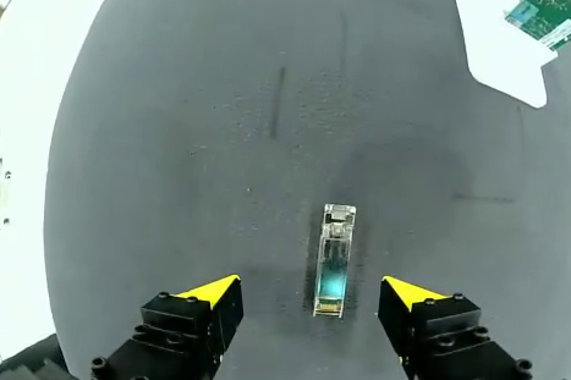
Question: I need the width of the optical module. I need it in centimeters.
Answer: approximately 1.5 cm

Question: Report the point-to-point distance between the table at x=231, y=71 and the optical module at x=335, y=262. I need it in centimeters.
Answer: approximately 11.6 cm

